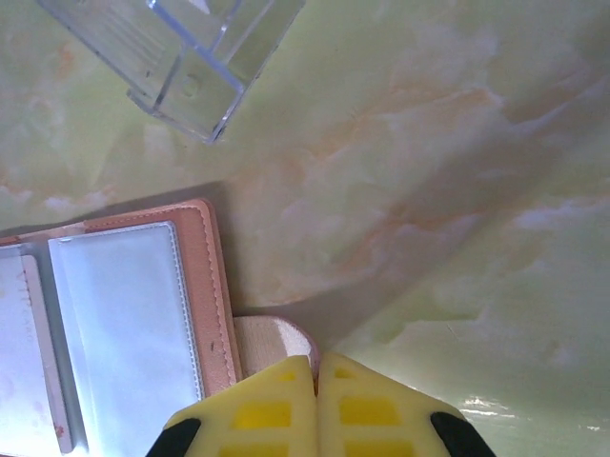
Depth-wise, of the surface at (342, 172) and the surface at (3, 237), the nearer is the surface at (342, 172).
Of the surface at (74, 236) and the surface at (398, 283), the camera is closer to the surface at (398, 283).
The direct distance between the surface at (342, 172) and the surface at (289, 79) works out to 3.4cm.
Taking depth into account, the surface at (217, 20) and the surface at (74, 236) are 9.6cm apart.
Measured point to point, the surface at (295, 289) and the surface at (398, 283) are 3.3cm apart.
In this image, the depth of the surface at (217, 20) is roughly 12.1cm.
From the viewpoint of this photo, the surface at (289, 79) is 11.4cm away.
